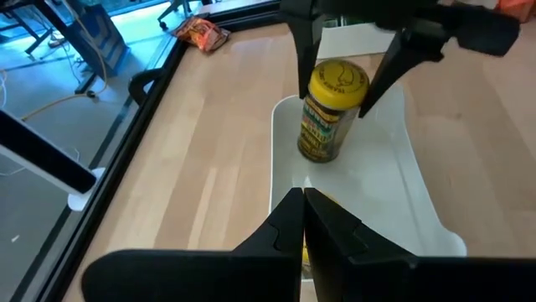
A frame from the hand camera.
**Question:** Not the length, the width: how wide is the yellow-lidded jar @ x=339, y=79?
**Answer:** 46 mm

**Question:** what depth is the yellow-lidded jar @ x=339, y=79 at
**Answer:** 222 mm

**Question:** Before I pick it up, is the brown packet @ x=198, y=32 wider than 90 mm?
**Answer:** Nope

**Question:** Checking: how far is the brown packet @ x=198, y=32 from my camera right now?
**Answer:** 589 mm

